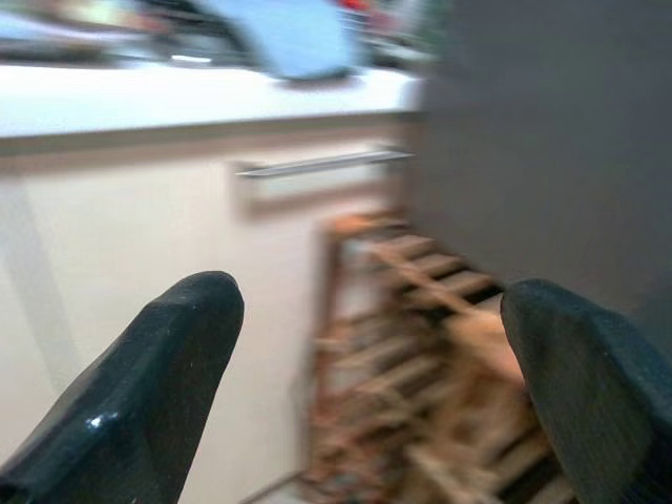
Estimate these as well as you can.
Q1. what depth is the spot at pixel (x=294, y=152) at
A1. The camera's distance to the spot at pixel (x=294, y=152) comes out to 418mm.

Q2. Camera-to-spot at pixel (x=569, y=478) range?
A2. The spot at pixel (x=569, y=478) sits 76mm from the camera.

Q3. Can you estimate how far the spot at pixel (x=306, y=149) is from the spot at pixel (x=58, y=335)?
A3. Taking depth into account, the spot at pixel (x=58, y=335) and the spot at pixel (x=306, y=149) are 276mm apart.

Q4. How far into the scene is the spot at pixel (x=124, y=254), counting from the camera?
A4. The spot at pixel (x=124, y=254) lies at roughly 364mm from the camera.

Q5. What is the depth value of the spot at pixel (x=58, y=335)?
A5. The spot at pixel (x=58, y=335) is at a depth of 360mm.

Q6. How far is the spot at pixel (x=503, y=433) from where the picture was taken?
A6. The spot at pixel (x=503, y=433) appears at a camera distance of 375mm.

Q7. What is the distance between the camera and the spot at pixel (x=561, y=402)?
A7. The spot at pixel (x=561, y=402) lies at roughly 80mm from the camera.

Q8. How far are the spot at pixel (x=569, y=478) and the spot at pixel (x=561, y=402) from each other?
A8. A straight line from the spot at pixel (x=569, y=478) to the spot at pixel (x=561, y=402) would be 13mm long.

